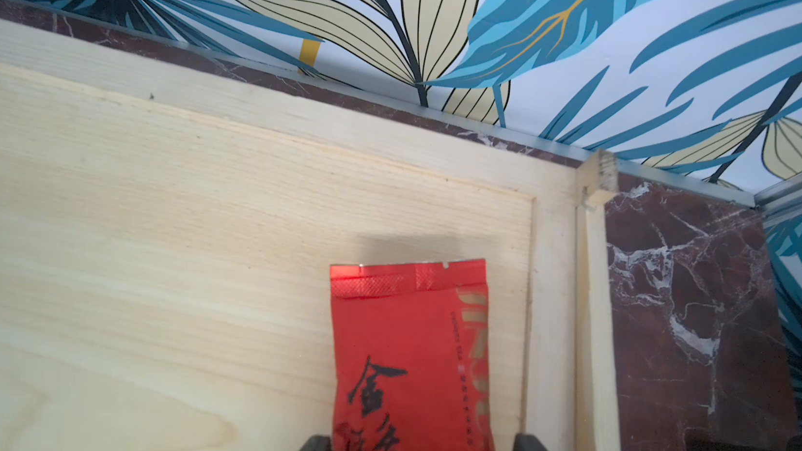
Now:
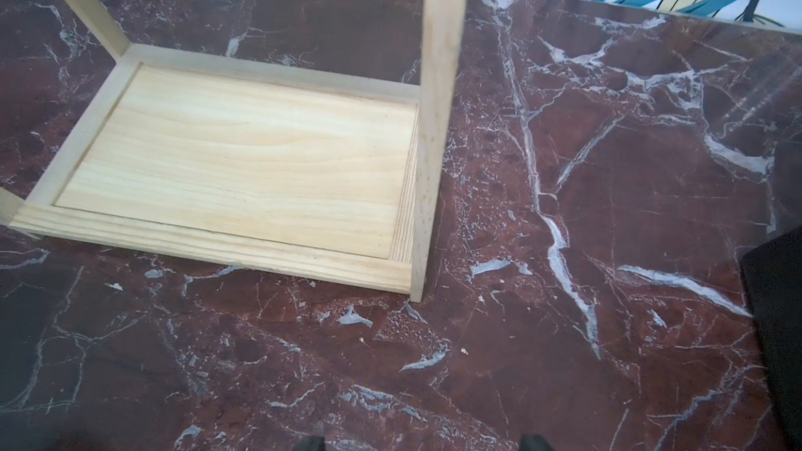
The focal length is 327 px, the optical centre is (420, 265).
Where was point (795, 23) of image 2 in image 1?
[749, 187]
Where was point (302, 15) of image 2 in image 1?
hidden
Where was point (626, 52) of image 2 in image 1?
[615, 224]
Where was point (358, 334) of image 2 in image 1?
out of view
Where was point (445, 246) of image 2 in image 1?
hidden
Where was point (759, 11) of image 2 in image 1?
[723, 177]
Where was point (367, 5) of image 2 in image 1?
hidden
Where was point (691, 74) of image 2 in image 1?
[664, 250]
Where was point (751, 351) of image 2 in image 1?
out of view
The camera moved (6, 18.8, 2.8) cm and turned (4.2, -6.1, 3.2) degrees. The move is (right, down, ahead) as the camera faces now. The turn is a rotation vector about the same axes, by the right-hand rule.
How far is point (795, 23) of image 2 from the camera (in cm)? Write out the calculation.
In image 1: (749, 187)
Lens distortion: small, but non-square pixels can throw off triangulation
Estimated depth ≈ 41.9 cm
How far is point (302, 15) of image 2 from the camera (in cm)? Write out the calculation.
In image 1: hidden, so can't triangulate
Estimated depth ≈ 36.3 cm
